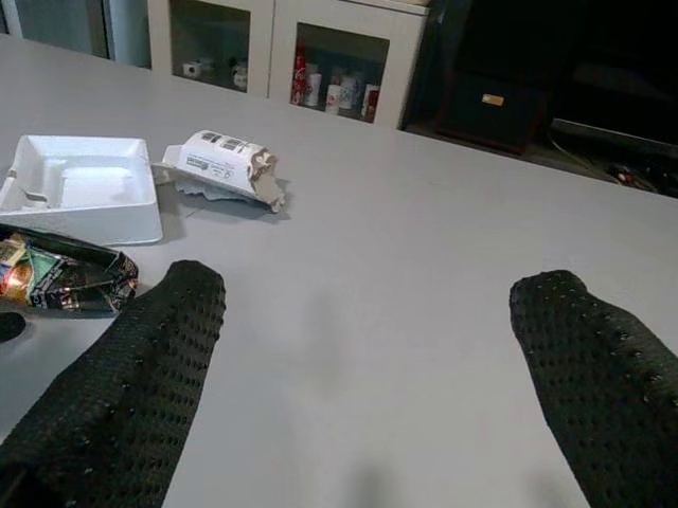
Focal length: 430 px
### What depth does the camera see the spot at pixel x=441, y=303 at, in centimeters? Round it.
31

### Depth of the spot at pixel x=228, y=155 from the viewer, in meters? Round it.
0.36

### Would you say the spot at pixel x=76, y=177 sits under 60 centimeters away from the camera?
yes

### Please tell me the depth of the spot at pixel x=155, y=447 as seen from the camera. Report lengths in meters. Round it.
0.07

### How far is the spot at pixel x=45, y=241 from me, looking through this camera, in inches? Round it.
10

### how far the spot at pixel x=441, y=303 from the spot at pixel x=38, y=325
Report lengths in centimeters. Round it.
26

